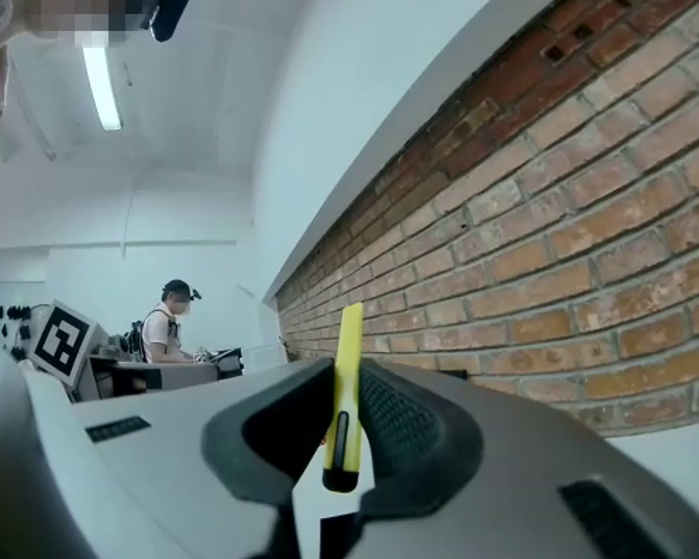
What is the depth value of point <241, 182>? 2389 mm.
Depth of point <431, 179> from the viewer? 445 mm.
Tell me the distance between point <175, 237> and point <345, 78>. 2347 mm.
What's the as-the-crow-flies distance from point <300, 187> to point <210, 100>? 1792 mm.
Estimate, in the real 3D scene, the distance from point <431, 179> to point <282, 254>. 900 mm.
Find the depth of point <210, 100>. 1378 mm.
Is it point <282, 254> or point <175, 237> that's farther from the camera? Point <175, 237>.
